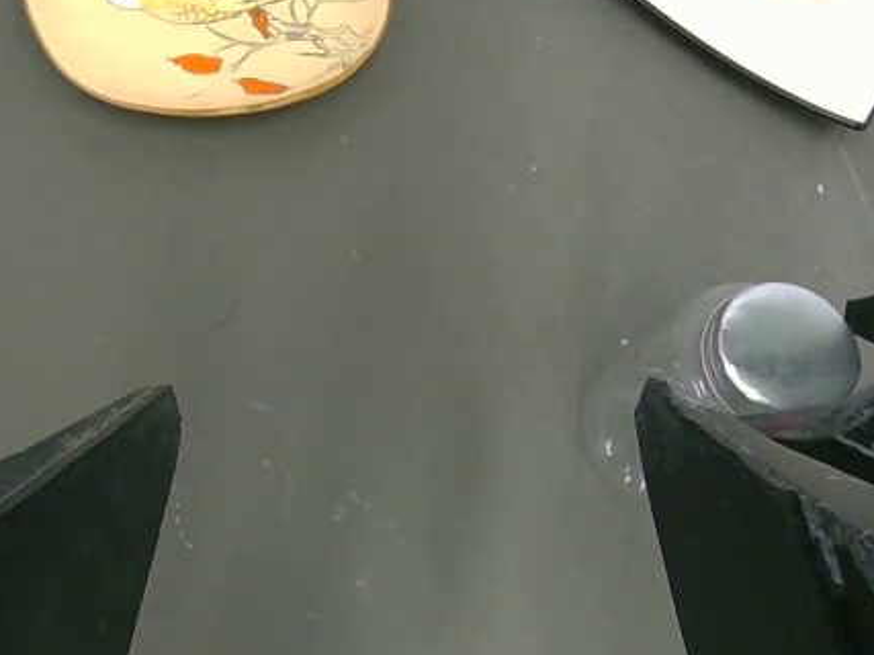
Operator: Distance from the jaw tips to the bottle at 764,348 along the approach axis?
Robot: roughly 8.2 centimeters
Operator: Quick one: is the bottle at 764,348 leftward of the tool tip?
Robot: no
